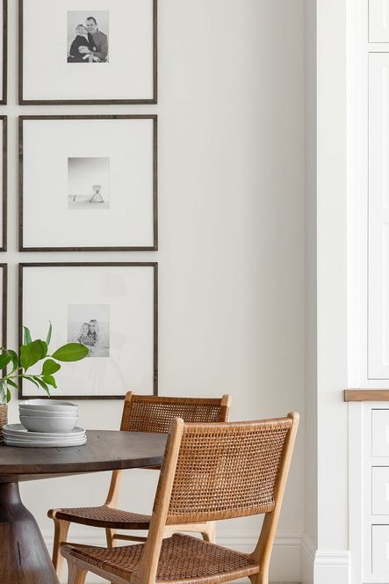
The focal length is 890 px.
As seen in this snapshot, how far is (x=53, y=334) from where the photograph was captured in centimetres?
387

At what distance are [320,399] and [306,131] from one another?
1154 millimetres

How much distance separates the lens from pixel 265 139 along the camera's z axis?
12.9 feet

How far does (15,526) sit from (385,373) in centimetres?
171

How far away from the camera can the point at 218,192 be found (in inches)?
154

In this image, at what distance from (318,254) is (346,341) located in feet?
1.20

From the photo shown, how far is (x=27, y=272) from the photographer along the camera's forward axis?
3871 mm

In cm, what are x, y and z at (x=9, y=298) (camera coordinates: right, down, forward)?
(-82, 3, 388)

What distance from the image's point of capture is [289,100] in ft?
12.9

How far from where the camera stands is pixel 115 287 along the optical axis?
3.89 metres

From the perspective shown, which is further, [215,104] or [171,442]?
[215,104]

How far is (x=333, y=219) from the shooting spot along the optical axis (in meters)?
3.59

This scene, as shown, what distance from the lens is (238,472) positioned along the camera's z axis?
2298 mm

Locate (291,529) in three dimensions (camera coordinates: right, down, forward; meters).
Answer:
(0.42, 1.03, 3.90)

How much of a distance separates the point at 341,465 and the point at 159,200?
1366mm

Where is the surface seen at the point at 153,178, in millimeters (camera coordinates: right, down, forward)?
(-182, -499, 3897)

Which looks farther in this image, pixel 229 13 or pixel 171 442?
pixel 229 13

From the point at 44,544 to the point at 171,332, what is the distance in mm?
1378

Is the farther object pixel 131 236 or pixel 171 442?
pixel 131 236

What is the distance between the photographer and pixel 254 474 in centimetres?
234

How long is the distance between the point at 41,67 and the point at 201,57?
0.71m
